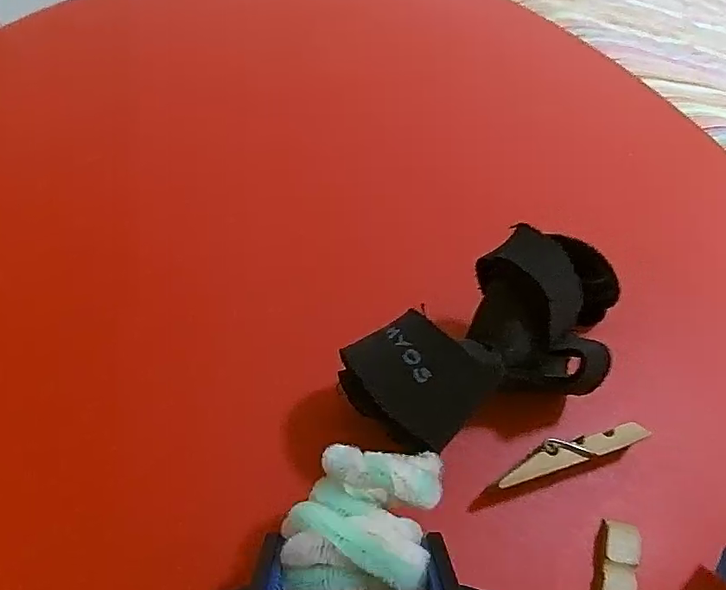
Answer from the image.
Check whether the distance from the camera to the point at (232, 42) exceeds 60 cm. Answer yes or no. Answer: no
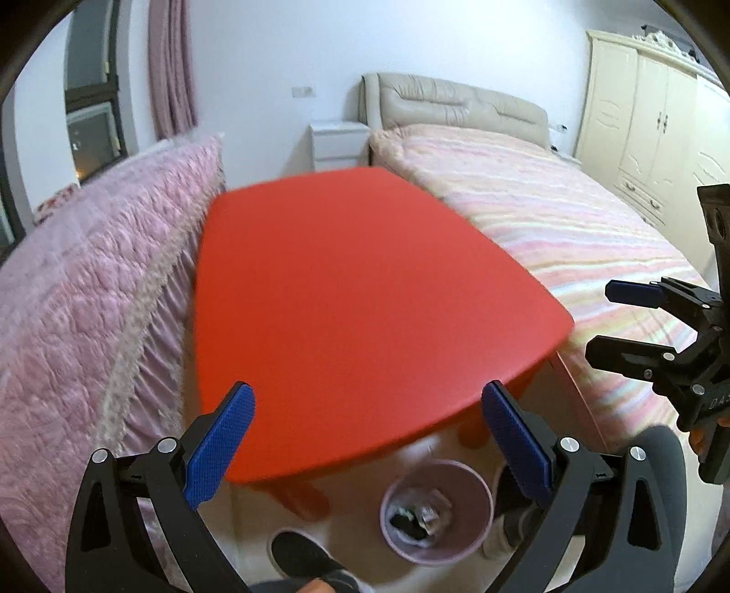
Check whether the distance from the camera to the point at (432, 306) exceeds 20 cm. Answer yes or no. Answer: yes
